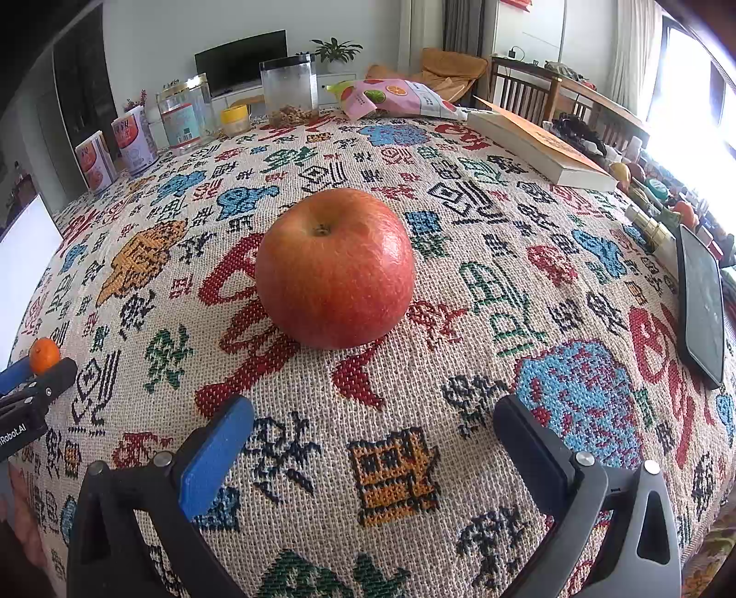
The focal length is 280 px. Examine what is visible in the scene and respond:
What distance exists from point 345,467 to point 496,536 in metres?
0.066

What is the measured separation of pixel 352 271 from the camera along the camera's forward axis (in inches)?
3.60

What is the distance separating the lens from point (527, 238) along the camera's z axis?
0.176 meters

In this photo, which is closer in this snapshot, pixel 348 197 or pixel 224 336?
pixel 348 197

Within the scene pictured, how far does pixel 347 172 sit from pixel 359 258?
180 millimetres

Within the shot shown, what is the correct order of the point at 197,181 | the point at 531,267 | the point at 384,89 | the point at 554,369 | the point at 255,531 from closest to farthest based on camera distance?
1. the point at 255,531
2. the point at 554,369
3. the point at 531,267
4. the point at 197,181
5. the point at 384,89

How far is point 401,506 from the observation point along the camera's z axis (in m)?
0.087

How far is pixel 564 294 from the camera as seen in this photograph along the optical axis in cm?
14.6

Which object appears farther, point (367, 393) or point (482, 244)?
point (482, 244)

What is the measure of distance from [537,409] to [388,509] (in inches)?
2.98

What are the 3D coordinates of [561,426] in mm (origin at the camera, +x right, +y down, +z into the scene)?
(85, 49, 99)

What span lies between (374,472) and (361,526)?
22 millimetres

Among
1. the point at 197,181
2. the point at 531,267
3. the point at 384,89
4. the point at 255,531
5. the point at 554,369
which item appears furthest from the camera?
the point at 384,89

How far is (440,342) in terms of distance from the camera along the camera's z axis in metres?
0.127

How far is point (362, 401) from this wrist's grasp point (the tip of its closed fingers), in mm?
18

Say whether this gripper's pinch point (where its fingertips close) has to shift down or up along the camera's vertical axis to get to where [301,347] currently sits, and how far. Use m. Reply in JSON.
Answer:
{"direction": "up", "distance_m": 0.022}

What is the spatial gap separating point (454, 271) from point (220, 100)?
2.855m

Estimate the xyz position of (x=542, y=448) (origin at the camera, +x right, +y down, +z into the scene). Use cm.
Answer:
(5.1, 4.0, 6.7)

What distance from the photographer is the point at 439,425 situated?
10.5cm

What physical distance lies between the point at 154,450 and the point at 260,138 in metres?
0.391

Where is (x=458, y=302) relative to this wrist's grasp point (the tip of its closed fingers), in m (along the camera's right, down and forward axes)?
(0.044, -0.044, 0.012)

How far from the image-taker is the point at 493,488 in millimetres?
88

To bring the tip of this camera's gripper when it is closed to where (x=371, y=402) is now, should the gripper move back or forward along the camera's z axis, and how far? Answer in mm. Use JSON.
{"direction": "back", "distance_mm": 18}

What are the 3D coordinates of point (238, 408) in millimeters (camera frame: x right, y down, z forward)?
(-50, 34, 93)

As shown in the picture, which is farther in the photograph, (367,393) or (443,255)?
(443,255)

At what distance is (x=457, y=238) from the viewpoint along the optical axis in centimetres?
16.9

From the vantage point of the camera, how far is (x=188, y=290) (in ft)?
0.492
